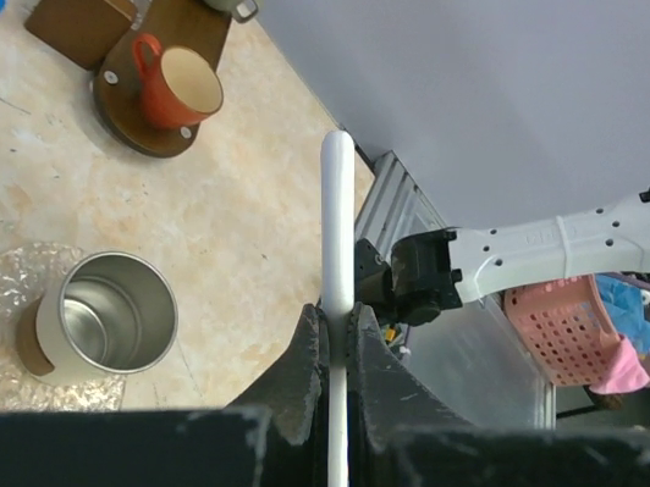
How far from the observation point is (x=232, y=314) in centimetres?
50.5

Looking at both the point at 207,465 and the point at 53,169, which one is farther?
the point at 53,169

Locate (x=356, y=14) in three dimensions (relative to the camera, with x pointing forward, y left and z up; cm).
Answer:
(73.4, -4.4, 31.9)

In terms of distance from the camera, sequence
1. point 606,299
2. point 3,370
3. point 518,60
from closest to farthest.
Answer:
point 3,370, point 518,60, point 606,299

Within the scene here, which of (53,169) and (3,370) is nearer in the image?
(3,370)

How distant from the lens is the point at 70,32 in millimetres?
439

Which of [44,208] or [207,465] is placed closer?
[207,465]

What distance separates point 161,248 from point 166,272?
0.88 inches

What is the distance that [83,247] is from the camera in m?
0.415

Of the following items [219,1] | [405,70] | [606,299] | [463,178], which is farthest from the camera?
[606,299]

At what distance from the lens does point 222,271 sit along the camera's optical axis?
0.512 meters

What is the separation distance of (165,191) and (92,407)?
7.97 inches

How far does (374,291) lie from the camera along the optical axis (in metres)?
0.590

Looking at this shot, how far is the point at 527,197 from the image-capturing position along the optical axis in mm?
831

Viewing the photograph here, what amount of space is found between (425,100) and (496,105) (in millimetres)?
102

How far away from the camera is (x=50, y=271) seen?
0.390m

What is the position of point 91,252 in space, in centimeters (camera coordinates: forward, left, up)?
(41.9, 18.3, -0.7)

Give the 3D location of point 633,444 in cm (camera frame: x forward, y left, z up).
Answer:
(3.2, -1.9, -1.2)

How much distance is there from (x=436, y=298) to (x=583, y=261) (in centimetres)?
14.3

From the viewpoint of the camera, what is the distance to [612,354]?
886 millimetres

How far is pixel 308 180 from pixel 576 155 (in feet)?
1.331

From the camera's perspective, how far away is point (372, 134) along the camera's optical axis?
2.766 ft

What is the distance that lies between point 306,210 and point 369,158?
25.8 centimetres
